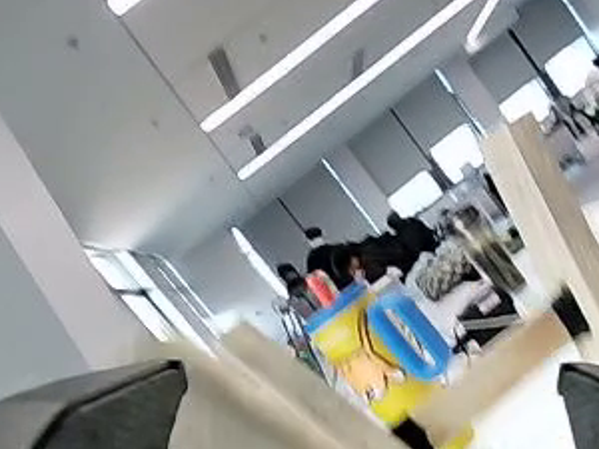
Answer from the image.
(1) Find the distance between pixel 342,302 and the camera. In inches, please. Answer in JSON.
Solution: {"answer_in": 23.9}
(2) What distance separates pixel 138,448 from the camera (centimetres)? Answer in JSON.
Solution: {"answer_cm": 8.1}
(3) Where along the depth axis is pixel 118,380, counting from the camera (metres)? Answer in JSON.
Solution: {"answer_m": 0.080}
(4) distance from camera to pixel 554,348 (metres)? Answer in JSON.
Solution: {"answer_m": 0.269}
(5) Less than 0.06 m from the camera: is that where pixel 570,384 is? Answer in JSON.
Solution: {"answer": false}
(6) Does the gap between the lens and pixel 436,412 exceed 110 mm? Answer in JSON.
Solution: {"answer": true}
